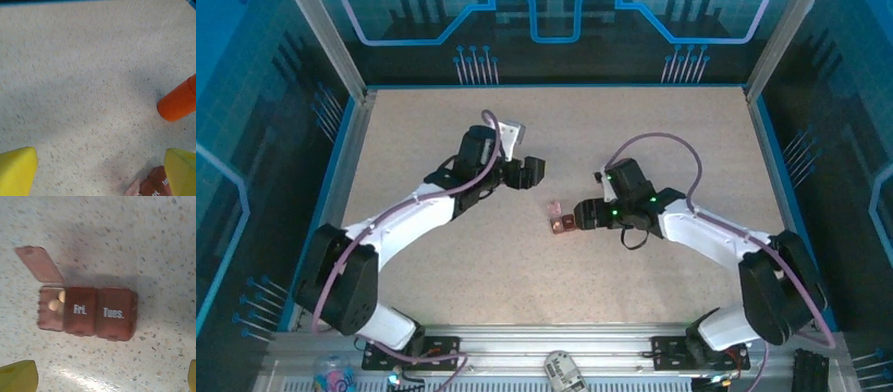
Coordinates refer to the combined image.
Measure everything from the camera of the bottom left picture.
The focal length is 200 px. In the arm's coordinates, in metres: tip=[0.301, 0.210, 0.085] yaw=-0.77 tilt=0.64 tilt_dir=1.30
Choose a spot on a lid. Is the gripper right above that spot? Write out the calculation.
Lid: pixel (38, 264)
Going straight down, the gripper lands at: (143, 345)
Offset right in the picture ≈ -0.071 m
Offset up in the picture ≈ 0.065 m
Picture right, in the arm's axes = (cos(yaw), sin(yaw)) = (cos(-0.77), sin(-0.77)) = (0.718, -0.696)
Picture up, in the arm's axes = (-sin(yaw), cos(yaw)) = (0.696, 0.718)
Move = offset right * picture right + offset up * picture up = -0.071 * (0.718, -0.696) + 0.065 * (0.696, 0.718) = (-0.006, 0.096) m
Goal = tip + move = (0.301, 0.210) + (-0.006, 0.096) = (0.295, 0.306) m
Length of the move = sqrt((-0.006)^2 + 0.096^2) = 0.096 m
Lined up (within 0.02 m)? 0.096 >= 0.02, so no
